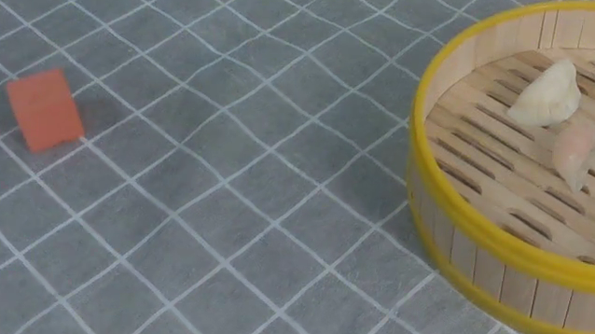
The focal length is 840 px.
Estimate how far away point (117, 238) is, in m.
0.521
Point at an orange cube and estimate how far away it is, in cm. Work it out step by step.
Pixel: (42, 99)
Endpoints: (33, 75), (56, 145)
Size in pixels = √((56 - 33)² + (145 - 75)²) = 74 px
Actual size ≈ 4.8 cm
Distance = focal length × actual size / size in pixels = 840 × 4.8 / 74 = 54.5 cm
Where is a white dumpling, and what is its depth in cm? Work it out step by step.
Pixel: (547, 101)
Endpoints: (522, 123), (576, 77)
Size in pixels = √((576 - 522)² + (123 - 77)²) = 71 px
Actual size ≈ 4.8 cm
Distance = focal length × actual size / size in pixels = 840 × 4.8 / 71 = 56.8 cm
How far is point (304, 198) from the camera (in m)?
0.536
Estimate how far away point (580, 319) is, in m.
0.450
